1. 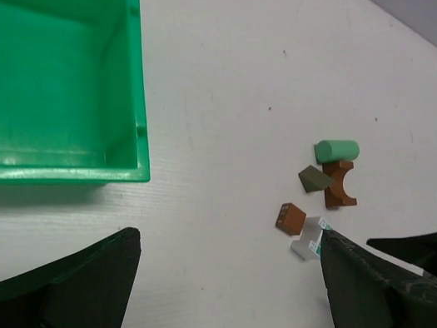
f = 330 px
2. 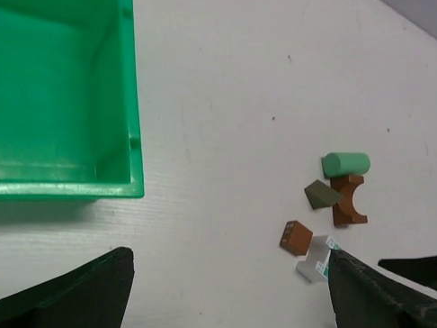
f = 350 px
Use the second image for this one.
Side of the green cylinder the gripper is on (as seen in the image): left
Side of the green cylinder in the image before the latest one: right.
